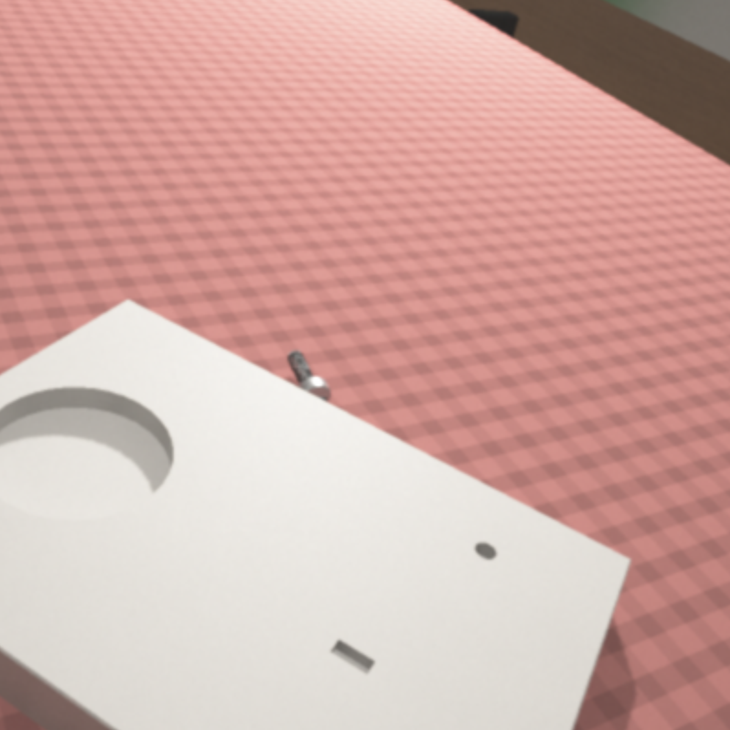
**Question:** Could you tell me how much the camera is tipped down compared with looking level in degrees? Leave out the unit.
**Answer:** 35

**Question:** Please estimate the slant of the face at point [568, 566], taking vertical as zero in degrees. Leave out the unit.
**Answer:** 90

